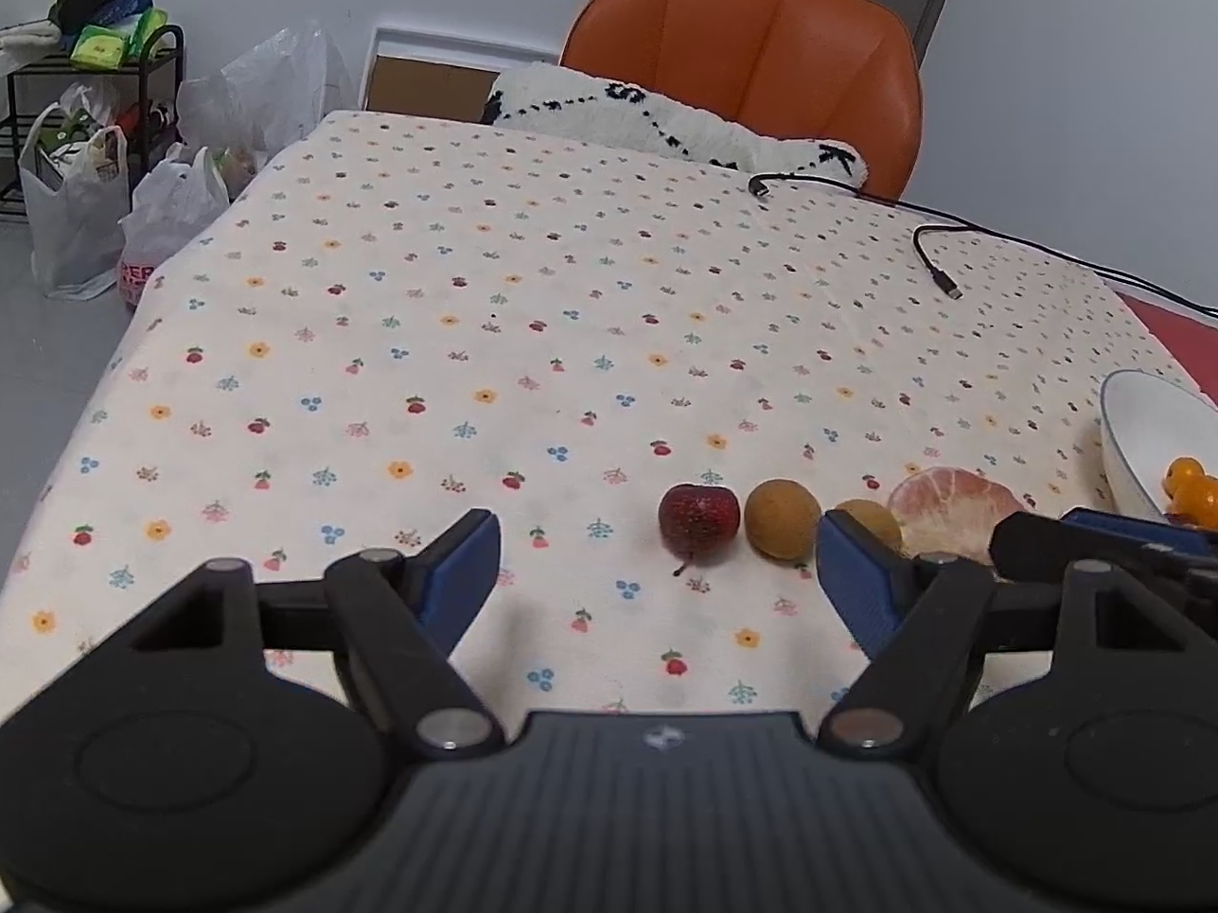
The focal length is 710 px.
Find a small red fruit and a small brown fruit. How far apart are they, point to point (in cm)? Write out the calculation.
Small red fruit: pixel (697, 519), depth ~ 20.5 cm
Small brown fruit: pixel (781, 516), depth ~ 21.7 cm
Gap in the image plane ~ 2.7 cm
Depth gap = 21.7 - 20.5 = 1.2 cm
Total distance = sqrt(gap in the image plane**2 + depth gap**2) = sqrt(2.7**2 + 1.2**2) = 3.0 cm
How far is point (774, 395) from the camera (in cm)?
29.7
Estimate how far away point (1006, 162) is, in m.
1.356
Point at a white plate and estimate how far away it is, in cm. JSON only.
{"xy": [1154, 422], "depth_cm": 34.6}
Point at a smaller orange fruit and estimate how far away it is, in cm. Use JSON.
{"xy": [1201, 499], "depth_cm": 27.2}
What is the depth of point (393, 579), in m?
0.100
